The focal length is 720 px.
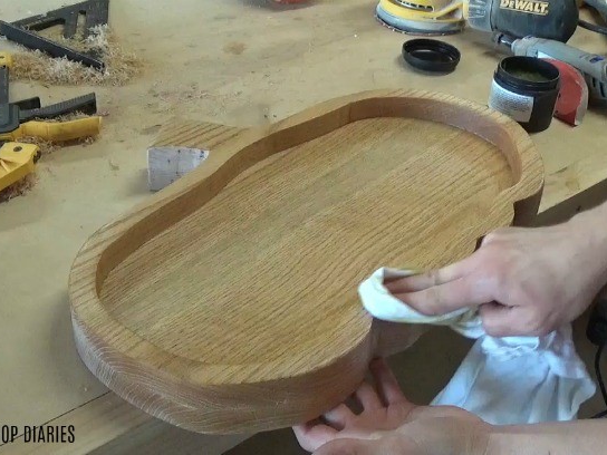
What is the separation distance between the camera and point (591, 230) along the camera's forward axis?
0.67 meters

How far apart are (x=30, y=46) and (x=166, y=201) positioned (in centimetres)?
50

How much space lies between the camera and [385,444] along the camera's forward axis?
51 cm

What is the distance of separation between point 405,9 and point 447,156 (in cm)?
46

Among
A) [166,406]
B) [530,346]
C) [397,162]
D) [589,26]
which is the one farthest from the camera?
[589,26]

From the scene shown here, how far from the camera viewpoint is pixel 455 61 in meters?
1.08

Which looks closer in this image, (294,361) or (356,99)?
(294,361)

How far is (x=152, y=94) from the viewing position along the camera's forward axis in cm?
97

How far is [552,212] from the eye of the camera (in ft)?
2.75

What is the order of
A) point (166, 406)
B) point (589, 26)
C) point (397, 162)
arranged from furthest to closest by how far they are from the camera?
1. point (589, 26)
2. point (397, 162)
3. point (166, 406)

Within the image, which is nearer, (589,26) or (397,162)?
(397,162)

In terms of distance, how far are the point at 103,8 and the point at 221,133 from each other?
0.49 meters

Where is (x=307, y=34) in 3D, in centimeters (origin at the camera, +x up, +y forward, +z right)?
(31, 116, 1)

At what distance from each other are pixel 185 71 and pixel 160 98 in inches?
3.5

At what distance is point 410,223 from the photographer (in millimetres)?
720

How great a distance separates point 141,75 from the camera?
1.01 m

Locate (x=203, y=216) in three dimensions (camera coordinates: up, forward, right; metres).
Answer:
(0.01, 0.71, -0.10)

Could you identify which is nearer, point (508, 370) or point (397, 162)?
point (508, 370)

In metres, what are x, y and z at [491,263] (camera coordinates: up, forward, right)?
(-0.03, 0.61, 0.16)

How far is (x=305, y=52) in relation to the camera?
1100mm

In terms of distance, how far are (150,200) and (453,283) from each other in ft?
0.95

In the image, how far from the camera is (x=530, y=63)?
3.18 feet

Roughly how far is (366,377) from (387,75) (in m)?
0.55
